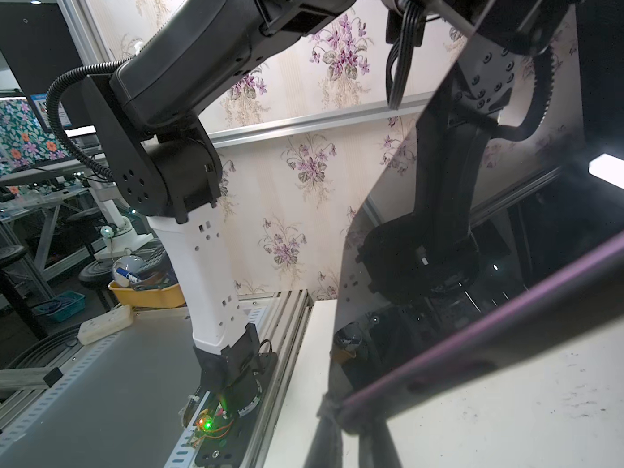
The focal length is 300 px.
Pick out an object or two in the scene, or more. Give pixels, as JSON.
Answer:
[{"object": "glossy screen", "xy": [518, 256]}]

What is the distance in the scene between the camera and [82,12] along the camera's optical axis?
630 mm

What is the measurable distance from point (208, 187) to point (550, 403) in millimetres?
539

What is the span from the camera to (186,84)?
27.0 centimetres

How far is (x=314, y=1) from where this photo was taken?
0.660ft

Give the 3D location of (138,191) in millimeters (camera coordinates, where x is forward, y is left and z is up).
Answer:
(340, 177, 41)

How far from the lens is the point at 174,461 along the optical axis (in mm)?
474

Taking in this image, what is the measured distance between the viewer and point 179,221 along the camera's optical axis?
0.351m

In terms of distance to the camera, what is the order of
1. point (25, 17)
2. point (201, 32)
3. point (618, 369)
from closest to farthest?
point (201, 32)
point (618, 369)
point (25, 17)

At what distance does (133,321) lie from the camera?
0.859m

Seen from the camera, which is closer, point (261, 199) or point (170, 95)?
point (170, 95)

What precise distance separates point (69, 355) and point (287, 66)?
2.626 feet

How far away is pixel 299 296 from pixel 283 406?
30.3cm

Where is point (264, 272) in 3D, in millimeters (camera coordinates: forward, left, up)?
(813, 117, -95)

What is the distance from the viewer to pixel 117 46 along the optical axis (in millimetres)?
655

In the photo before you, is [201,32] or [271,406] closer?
[201,32]

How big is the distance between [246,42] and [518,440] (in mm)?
517

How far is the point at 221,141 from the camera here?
2.203 ft
